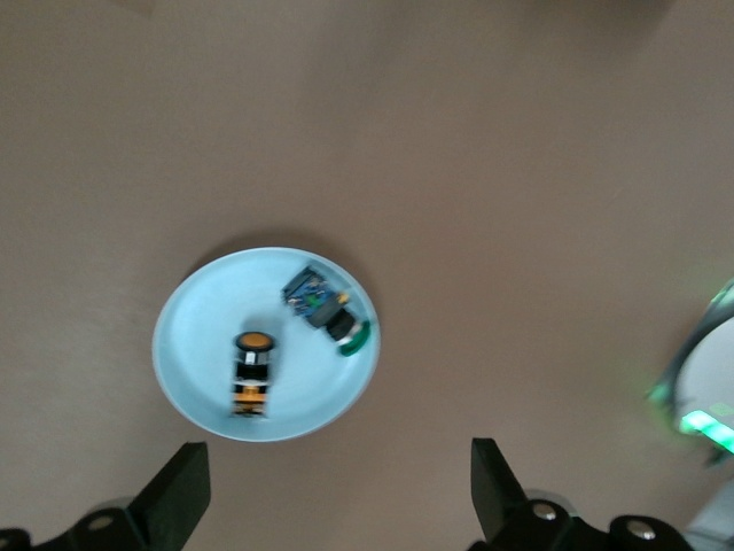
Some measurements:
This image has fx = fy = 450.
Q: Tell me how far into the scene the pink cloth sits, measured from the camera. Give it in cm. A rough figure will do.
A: I can't find the pink cloth in this picture.
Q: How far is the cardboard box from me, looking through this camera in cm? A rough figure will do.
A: I can't spot any cardboard box.
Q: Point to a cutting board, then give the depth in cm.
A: I can't answer that: there isn't a cutting board in the photo.
